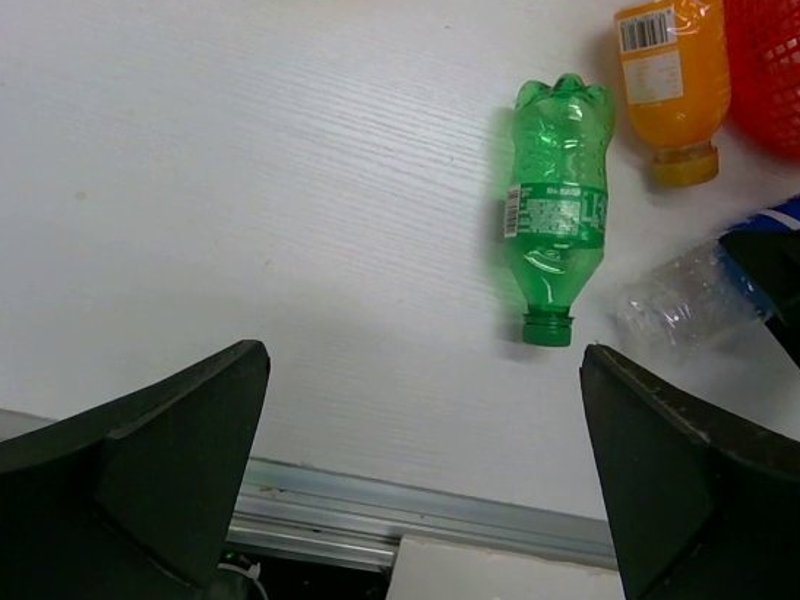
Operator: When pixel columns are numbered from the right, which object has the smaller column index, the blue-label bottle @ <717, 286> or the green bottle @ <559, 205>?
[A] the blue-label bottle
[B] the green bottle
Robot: A
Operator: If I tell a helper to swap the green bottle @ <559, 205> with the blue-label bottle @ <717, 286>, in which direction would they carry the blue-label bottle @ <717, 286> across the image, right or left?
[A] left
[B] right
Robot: A
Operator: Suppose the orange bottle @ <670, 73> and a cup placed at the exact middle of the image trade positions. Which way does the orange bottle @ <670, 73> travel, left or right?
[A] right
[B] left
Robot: B
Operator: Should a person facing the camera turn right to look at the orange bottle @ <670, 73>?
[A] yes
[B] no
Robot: B
